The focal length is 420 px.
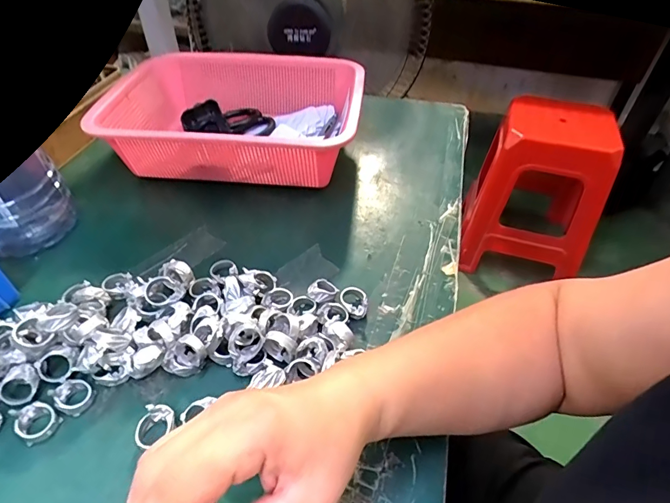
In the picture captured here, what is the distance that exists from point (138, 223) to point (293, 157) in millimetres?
188

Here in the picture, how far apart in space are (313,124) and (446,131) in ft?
0.61

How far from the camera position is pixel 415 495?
10.61 inches

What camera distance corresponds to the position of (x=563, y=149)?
40.69 inches

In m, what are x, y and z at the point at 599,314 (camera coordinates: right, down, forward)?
(0.166, 0.040, 0.261)

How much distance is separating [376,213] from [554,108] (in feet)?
3.46

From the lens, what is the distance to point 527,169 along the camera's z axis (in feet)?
3.76

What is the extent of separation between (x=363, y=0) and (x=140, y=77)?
372 millimetres

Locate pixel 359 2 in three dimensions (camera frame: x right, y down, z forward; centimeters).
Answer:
(4.0, -40.8, 68.1)

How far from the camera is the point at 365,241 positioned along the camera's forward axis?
0.43 metres

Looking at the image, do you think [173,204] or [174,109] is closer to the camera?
[173,204]

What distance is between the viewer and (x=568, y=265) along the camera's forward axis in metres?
1.28

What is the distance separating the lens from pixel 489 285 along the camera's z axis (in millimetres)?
1342

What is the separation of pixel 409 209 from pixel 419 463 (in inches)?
10.54

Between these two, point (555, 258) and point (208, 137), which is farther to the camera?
point (555, 258)

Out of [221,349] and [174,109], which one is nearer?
[221,349]

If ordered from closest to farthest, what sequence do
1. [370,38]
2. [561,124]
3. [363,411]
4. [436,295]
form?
1. [363,411]
2. [436,295]
3. [370,38]
4. [561,124]

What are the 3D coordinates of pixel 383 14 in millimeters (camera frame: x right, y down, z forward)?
(75, -365, 641)

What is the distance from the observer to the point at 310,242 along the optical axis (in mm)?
432

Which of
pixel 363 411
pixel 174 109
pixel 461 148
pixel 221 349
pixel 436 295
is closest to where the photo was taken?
pixel 363 411

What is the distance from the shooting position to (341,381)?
230 millimetres

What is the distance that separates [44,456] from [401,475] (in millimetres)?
245

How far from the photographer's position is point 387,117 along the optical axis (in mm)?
595
